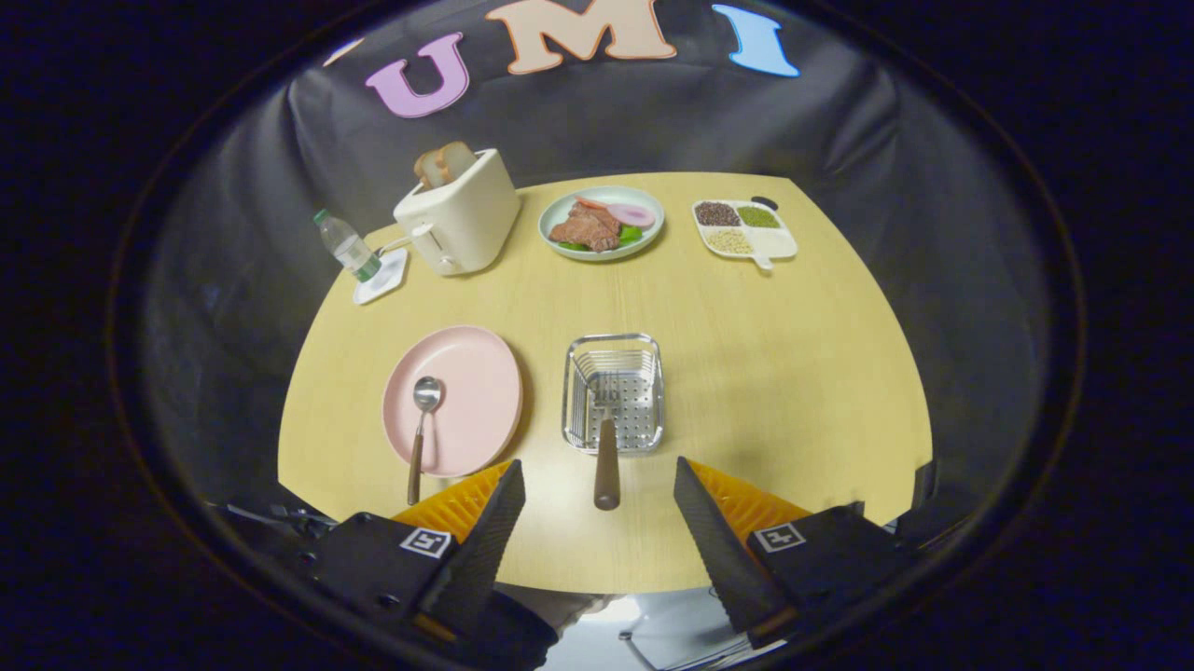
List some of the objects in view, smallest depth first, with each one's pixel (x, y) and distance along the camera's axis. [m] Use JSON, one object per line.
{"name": "metal wire basket", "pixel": [623, 373], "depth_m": 0.317}
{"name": "pink plate", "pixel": [477, 416], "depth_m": 0.324}
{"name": "metal spoon", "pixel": [427, 390], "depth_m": 0.333}
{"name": "bread slice", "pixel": [452, 160], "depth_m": 0.339}
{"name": "white toaster", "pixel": [461, 225], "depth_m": 0.361}
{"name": "white divided tray", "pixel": [766, 245], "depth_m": 0.393}
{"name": "cooked meat", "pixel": [585, 228], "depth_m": 0.416}
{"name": "white coaster", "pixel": [391, 274], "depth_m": 0.485}

